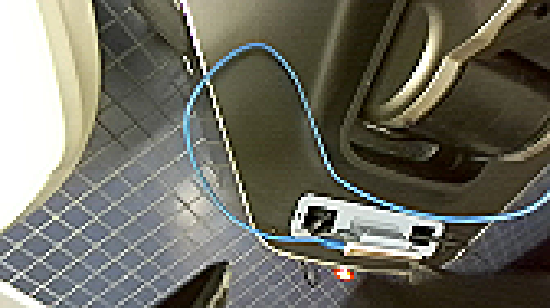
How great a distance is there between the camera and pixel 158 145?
0.622 metres

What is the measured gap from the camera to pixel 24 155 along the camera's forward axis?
164mm

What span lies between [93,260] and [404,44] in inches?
29.39

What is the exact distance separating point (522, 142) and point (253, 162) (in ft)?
0.887

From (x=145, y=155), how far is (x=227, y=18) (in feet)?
1.432

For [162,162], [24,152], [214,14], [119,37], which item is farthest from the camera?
[162,162]

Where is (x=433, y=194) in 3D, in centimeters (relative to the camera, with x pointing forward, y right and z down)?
(39.0, 21.7, 4.4)

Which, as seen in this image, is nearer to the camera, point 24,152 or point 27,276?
point 24,152

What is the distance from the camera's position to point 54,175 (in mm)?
184

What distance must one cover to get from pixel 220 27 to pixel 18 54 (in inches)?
6.47

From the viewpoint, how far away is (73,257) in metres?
0.657

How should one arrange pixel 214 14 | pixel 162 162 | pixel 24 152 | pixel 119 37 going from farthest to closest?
pixel 162 162
pixel 119 37
pixel 214 14
pixel 24 152

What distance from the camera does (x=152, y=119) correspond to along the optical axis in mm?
599

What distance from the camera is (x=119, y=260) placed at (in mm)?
690

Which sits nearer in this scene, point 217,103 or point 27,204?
point 27,204

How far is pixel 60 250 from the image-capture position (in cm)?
64.3

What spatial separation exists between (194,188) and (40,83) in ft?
1.780

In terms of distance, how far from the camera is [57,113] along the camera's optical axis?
152 millimetres

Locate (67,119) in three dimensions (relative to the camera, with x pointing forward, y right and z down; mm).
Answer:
(156, -109, -23)

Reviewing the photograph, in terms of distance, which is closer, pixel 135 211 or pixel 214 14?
pixel 214 14

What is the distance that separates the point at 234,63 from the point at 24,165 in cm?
18.2

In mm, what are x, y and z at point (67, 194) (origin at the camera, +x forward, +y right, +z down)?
(607, -424, 68)

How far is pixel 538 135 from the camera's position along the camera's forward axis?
0.284 m
